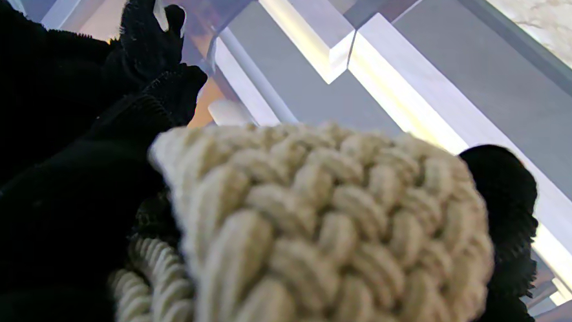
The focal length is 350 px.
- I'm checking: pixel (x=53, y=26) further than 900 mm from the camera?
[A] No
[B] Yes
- [A]
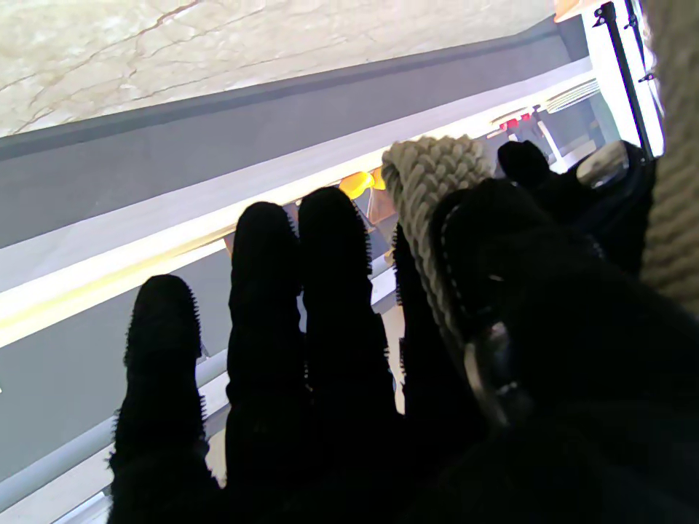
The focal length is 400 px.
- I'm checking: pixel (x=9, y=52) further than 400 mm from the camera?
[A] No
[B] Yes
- [A]
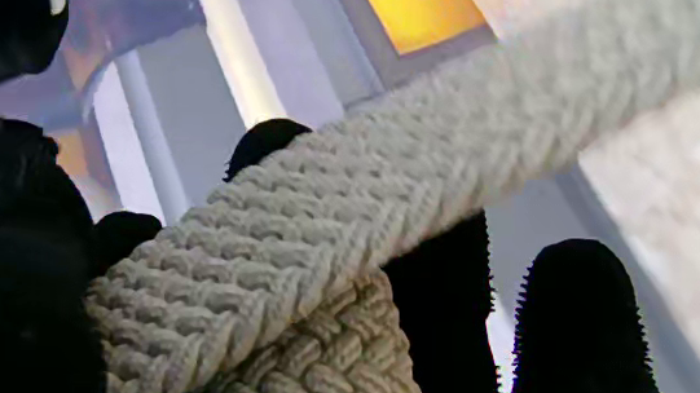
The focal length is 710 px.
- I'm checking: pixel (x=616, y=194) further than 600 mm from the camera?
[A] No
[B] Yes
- [A]
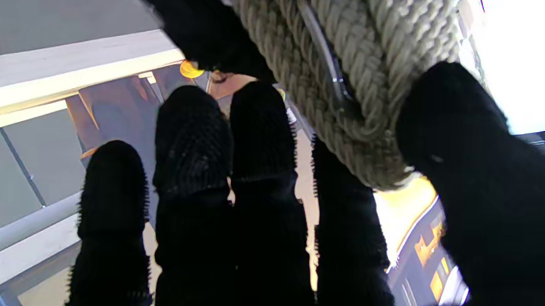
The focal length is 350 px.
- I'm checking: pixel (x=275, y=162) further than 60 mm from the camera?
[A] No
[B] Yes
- [B]
